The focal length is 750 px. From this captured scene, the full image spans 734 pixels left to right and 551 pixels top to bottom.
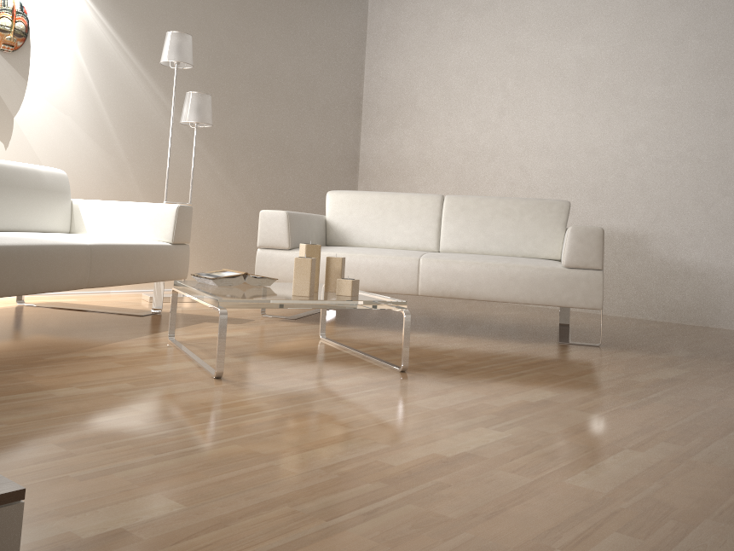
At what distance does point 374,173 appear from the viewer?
6.70 m

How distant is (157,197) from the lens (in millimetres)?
5177

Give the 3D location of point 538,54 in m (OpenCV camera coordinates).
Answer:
(1.34, -1.72, 5.64)

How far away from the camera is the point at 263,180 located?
592cm

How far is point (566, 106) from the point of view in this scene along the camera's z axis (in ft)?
18.1

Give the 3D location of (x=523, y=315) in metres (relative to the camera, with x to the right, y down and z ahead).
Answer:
(1.03, 0.26, 5.04)

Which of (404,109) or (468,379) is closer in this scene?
(468,379)

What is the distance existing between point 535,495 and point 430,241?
2891 mm

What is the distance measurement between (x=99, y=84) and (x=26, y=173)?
1282 mm

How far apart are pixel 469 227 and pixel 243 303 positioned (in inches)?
83.0

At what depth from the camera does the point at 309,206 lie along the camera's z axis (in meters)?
6.36

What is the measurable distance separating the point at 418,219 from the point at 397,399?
221 centimetres

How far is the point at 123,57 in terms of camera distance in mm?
4843

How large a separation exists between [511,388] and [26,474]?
1.56m

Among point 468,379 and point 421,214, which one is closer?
point 468,379

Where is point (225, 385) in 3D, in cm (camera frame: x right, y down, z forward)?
(-43, 33, 237)

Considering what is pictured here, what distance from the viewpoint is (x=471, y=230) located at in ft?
14.2

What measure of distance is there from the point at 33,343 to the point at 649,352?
2.69m

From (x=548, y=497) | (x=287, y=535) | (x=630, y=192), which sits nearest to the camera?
(x=287, y=535)

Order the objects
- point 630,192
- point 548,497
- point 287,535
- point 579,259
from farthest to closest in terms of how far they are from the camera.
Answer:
point 630,192
point 579,259
point 548,497
point 287,535

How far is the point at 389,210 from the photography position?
446 centimetres

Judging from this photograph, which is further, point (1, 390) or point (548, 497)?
point (1, 390)

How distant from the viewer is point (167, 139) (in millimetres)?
5186
